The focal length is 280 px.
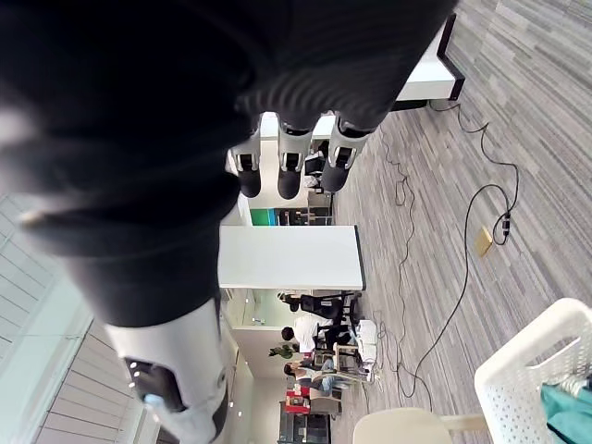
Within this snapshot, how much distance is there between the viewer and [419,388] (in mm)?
1911

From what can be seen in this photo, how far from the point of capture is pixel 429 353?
1.83 metres

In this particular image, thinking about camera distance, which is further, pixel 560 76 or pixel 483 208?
pixel 483 208

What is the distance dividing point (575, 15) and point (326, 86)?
1246 millimetres

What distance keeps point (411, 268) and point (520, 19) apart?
5.120ft

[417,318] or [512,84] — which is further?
[417,318]

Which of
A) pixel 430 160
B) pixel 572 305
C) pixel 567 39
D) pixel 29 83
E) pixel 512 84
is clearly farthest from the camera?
pixel 430 160

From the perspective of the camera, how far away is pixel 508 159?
43.38 inches

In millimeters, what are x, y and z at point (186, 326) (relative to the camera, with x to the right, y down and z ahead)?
(-23, 22, 64)

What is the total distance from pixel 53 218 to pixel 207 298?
0.03 metres

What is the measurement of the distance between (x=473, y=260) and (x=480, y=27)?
107.5 cm

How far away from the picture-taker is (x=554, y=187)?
2.907 ft

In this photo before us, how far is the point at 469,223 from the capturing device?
1380 millimetres

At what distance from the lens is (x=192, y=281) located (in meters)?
0.06

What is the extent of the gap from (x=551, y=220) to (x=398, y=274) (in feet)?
4.59

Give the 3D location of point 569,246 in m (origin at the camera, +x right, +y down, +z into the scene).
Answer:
(0.851, 0.045, 0.832)

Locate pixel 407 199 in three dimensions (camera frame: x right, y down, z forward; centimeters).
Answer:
(93.8, -25.6, 219.1)

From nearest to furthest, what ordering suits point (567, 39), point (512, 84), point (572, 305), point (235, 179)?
1. point (235, 179)
2. point (572, 305)
3. point (567, 39)
4. point (512, 84)

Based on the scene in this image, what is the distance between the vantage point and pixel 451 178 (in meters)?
1.55

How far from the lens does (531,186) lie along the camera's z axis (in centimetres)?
98.5

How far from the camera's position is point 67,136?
4.0cm

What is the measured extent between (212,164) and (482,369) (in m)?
0.54

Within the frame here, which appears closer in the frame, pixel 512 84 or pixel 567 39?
pixel 567 39
